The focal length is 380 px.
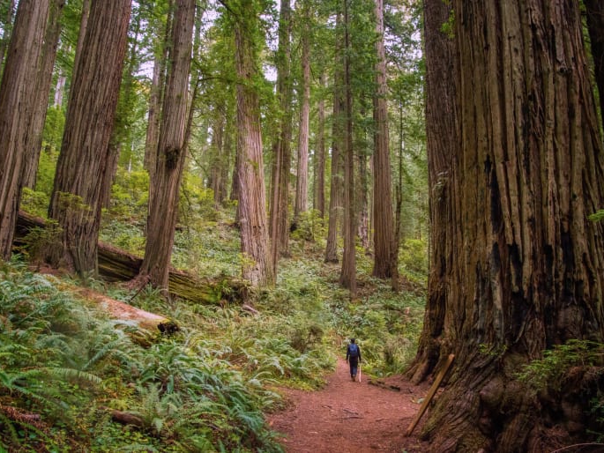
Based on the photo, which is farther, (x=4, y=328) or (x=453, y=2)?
(x=453, y=2)

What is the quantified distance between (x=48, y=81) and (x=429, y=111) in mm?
12673

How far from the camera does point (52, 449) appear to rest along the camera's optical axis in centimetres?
196

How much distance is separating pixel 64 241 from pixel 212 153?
16.8 ft

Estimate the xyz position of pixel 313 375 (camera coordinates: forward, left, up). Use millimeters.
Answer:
(7342, -213, -2889)

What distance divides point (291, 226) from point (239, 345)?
15.9 meters

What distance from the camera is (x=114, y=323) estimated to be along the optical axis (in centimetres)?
420

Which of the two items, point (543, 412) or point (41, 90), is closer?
point (543, 412)

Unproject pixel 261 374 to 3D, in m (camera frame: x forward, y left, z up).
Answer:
(5.78, 0.63, -2.26)

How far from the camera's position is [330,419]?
5135 millimetres

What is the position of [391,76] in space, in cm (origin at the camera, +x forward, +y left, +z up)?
(2077, -480, 814)

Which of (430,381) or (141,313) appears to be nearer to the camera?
(141,313)

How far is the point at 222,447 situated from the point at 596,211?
3425mm

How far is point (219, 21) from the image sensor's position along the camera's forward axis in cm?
955

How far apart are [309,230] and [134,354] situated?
18960 millimetres

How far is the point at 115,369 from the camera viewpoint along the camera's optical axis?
139 inches

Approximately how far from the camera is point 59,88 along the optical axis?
31.5m

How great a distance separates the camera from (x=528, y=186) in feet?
10.1

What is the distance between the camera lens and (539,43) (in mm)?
3207

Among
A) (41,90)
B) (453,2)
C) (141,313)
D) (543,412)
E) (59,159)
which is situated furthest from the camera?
(41,90)

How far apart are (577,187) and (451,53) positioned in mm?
5242

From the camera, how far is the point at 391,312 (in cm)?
1360

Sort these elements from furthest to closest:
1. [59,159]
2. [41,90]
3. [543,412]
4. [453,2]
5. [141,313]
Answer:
[41,90]
[59,159]
[141,313]
[453,2]
[543,412]
